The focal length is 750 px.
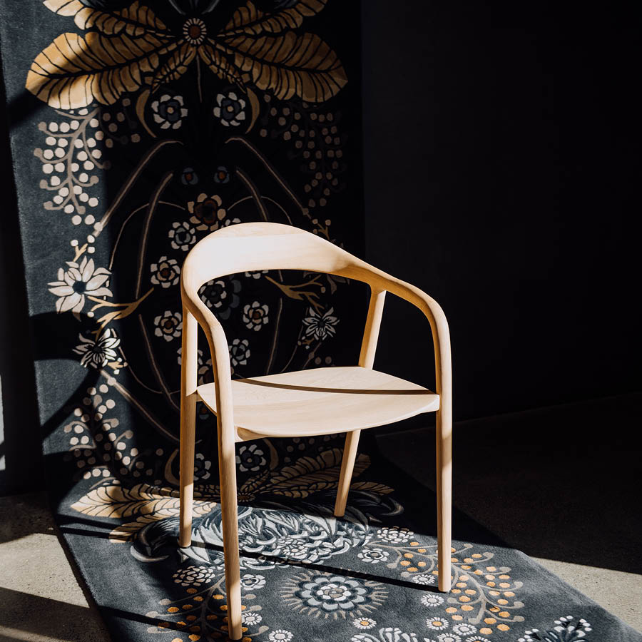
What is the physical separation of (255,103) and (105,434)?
3.20ft

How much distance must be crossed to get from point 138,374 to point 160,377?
62 mm

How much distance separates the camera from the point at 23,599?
159cm

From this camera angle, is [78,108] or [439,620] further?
[78,108]

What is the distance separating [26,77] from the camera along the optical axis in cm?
180

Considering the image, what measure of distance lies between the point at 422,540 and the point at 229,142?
3.71 ft

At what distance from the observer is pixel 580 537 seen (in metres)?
1.82

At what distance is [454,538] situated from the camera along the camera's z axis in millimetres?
1795

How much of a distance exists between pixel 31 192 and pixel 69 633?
1021mm

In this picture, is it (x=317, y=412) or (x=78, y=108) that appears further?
(x=78, y=108)

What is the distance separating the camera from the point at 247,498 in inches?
80.0

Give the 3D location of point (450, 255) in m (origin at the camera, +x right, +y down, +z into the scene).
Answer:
(0.42, -0.21, 2.44)

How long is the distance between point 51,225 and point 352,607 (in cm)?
116

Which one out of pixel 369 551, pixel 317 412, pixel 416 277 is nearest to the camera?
pixel 317 412

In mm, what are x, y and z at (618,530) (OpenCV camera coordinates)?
(729, 514, 1846)

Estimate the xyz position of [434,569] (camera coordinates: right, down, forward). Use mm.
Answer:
(253, 553, 1672)

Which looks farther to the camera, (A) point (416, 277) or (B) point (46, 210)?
(A) point (416, 277)

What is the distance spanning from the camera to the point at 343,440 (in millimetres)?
2262

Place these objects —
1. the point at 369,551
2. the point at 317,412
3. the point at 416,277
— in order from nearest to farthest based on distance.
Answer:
the point at 317,412
the point at 369,551
the point at 416,277

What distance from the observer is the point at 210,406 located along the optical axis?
151 centimetres

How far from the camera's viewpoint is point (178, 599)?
157 centimetres

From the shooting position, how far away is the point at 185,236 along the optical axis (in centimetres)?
201

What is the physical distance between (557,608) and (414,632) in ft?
0.99
